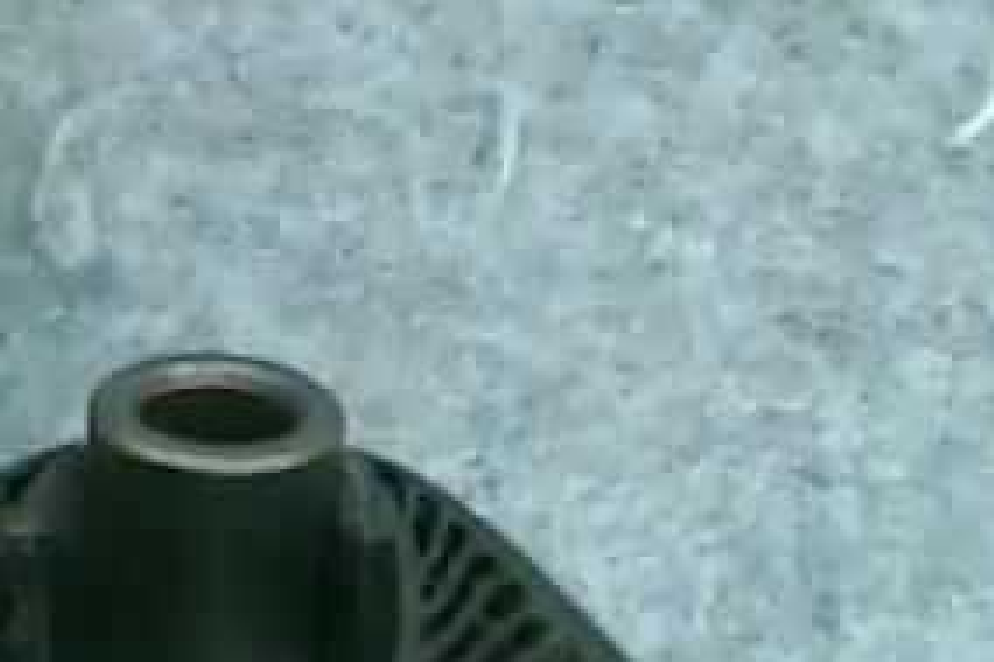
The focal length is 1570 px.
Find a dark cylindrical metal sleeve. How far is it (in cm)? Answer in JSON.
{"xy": [201, 488], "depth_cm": 10.8}
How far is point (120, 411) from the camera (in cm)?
11.5
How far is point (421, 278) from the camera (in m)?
0.19
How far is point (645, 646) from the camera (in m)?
0.18
